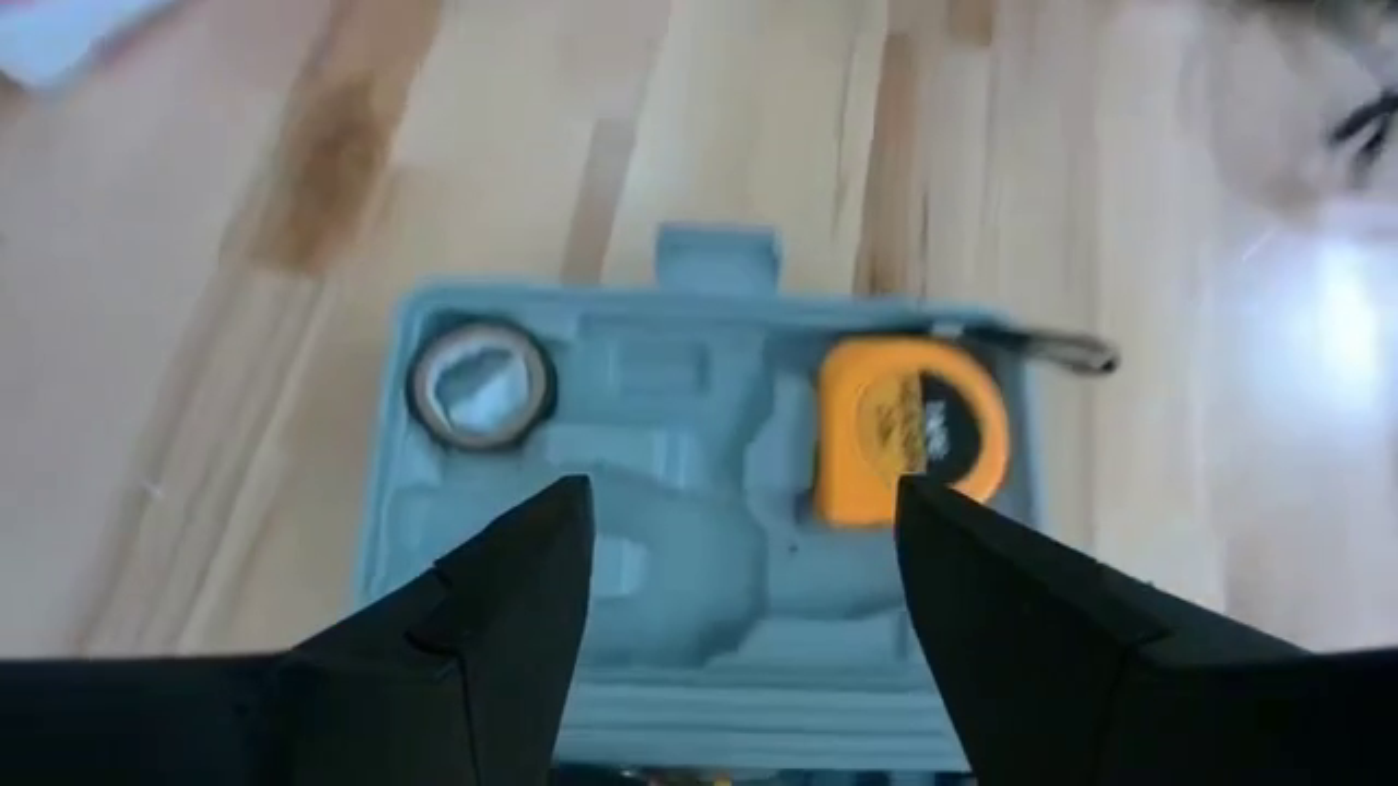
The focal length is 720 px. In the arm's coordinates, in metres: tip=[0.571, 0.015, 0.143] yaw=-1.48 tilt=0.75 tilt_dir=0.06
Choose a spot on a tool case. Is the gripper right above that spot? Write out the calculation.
Tool case: at (754, 669)
Where the gripper would land: (718, 604)
Offset right in the image ≈ 0.010 m
Offset up in the image ≈ -0.019 m
Image right, in the arm's axes = (cos(yaw), sin(yaw)) = (cos(-1.48), sin(-1.48)) = (0.091, -0.996)
Image up, in the arm's axes = (-sin(yaw), cos(yaw)) = (0.996, 0.091)
Move = offset right × image right + offset up × image up = 0.010 × (0.091, -0.996) + (-0.019) × (0.996, 0.091) = (-0.018, -0.012) m
New position = tip + move = (0.571, 0.015) + (-0.018, -0.012) = (0.553, 0.003) m
Distance to move = √((-0.018)² + (-0.012)²) = 0.022 m
Lined up (within 0.02 m)? 0.022 ≥ 0.02, so no
